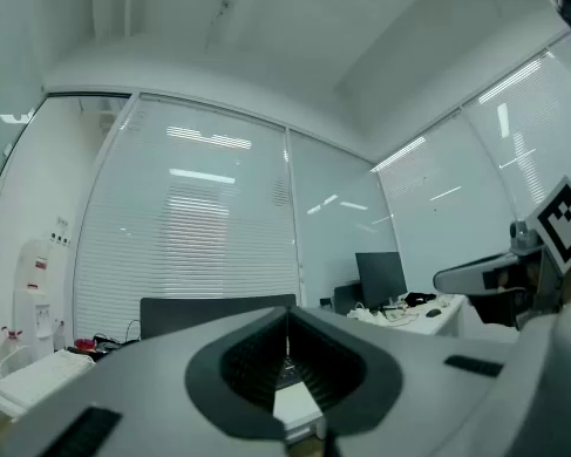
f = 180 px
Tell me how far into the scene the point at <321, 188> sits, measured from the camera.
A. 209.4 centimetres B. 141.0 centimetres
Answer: B.
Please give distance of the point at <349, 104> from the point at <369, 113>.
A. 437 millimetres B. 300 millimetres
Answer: A.
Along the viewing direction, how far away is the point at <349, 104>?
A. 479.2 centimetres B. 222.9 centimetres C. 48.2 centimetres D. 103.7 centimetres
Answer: B.
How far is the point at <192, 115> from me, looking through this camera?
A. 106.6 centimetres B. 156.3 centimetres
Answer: A.
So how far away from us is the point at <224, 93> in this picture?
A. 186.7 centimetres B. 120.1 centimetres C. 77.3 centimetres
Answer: B.
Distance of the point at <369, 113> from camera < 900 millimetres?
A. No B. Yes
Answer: A.
